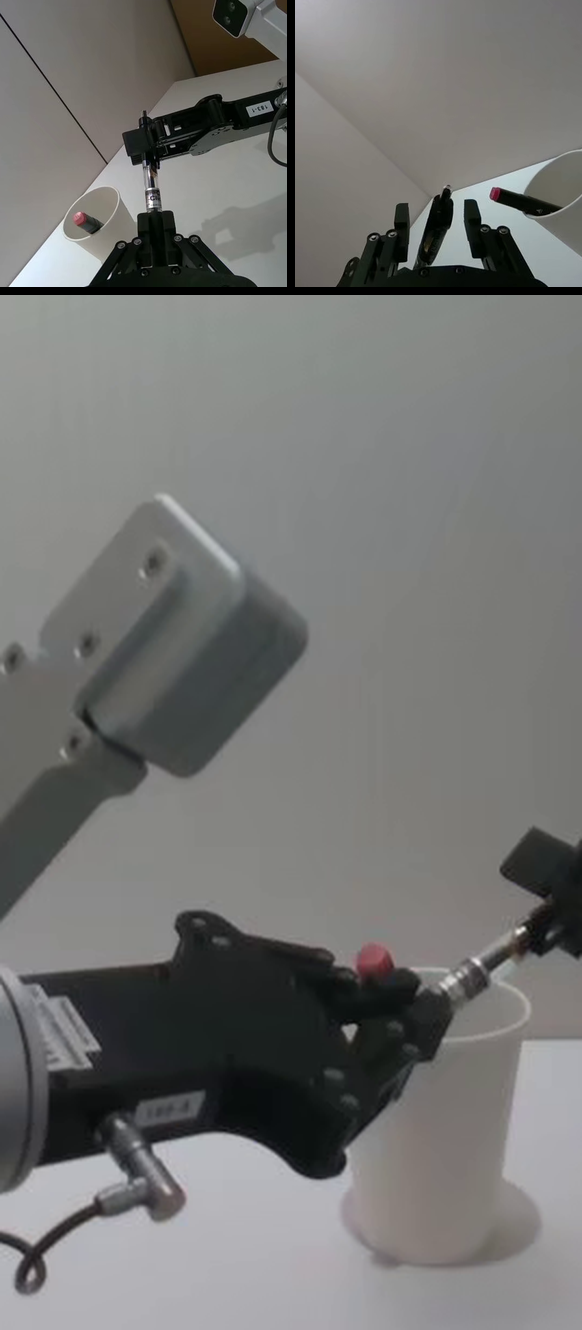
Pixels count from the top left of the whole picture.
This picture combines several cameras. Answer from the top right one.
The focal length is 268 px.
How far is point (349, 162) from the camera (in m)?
0.85
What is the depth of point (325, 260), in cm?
72.7
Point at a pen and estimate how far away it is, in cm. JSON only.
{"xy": [436, 231], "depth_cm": 16.0}
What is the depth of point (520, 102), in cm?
49.3
